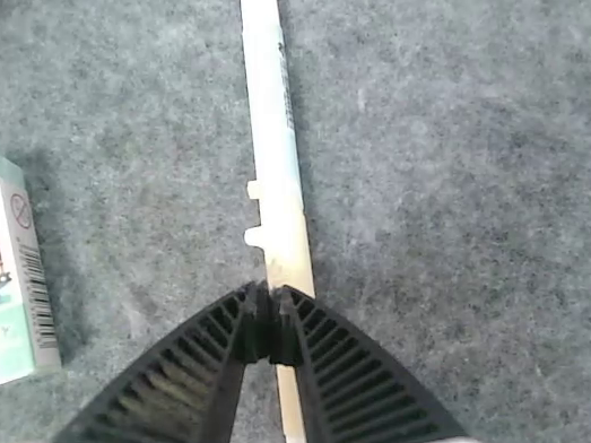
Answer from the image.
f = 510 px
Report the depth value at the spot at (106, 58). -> It's roughly 17 centimeters from the lens.
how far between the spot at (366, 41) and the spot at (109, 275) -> approx 11 centimeters
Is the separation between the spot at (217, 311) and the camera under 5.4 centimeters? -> no
